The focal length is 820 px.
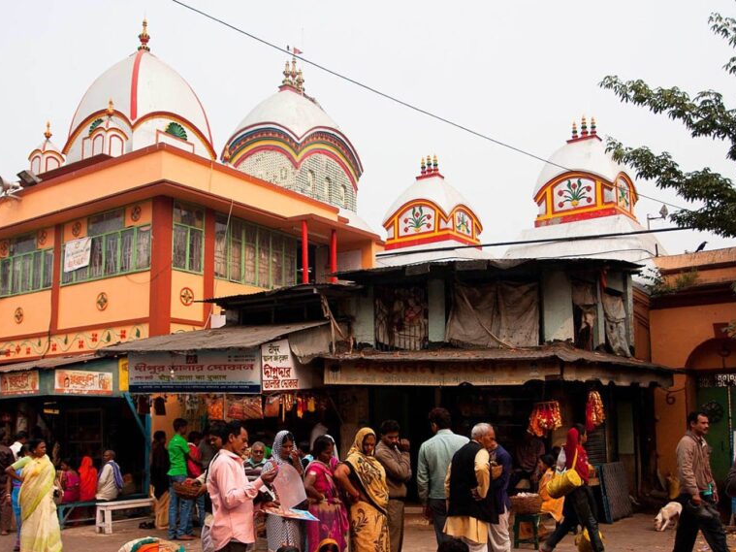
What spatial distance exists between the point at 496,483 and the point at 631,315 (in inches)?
339

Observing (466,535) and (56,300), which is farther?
(56,300)

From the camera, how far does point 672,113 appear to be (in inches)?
527

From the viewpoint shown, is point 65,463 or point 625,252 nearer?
point 65,463

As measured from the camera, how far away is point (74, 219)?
63.8 ft

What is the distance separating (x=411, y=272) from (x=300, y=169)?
12.8 metres

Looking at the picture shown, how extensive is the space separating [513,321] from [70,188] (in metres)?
11.4

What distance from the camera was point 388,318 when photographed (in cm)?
1437

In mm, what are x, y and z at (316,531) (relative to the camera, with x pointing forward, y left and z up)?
(7312, 460, -2276)

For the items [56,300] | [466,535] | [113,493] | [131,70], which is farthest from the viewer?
[131,70]

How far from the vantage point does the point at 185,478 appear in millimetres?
11900

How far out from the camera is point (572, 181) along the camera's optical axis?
25842 mm

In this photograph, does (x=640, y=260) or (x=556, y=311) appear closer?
(x=556, y=311)

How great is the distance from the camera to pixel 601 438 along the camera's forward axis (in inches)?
556

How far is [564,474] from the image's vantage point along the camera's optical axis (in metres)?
9.07

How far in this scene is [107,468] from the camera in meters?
13.1

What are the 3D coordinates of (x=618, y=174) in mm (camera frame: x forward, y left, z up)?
(25840, -7827, 3188)

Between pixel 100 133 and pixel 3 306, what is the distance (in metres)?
5.10

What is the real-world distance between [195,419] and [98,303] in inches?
155

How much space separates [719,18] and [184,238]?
11171 millimetres

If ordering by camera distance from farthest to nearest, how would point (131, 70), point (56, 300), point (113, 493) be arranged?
point (131, 70) → point (56, 300) → point (113, 493)

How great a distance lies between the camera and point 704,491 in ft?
26.7

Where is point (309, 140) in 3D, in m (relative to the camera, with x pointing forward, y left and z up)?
(25.98, 1.85, 4.31)
